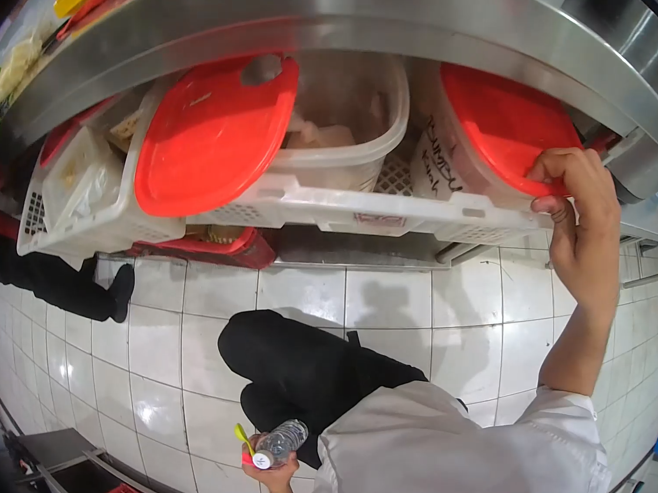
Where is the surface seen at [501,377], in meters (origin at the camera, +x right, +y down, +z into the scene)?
(0.638, 0.492, 0.757)

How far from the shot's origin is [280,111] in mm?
155

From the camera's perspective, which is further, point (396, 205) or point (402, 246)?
point (402, 246)

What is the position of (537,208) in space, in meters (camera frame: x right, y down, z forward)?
(0.167, -0.032, 0.165)

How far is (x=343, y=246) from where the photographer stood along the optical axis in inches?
28.92

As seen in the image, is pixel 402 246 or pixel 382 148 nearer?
pixel 382 148

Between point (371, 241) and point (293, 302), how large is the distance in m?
0.335

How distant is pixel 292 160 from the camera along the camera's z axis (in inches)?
7.10

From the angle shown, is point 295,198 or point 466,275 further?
point 466,275

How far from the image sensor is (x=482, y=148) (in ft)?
0.549

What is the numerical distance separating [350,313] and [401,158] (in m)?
0.599

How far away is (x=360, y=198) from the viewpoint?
199 mm

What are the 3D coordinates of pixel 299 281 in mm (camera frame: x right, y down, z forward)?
(-99, 116, 877)

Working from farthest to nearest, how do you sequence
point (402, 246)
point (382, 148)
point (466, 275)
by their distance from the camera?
point (466, 275) > point (402, 246) > point (382, 148)

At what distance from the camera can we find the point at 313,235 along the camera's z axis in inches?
28.91

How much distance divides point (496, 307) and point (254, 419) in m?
0.907

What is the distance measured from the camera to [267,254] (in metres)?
0.644

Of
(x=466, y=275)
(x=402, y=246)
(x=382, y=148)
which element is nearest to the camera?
(x=382, y=148)

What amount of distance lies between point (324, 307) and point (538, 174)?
769 millimetres

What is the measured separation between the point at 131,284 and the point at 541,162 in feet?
4.027

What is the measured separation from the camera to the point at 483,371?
0.770m

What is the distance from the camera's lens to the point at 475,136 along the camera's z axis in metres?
0.169

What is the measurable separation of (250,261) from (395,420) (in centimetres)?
47.2
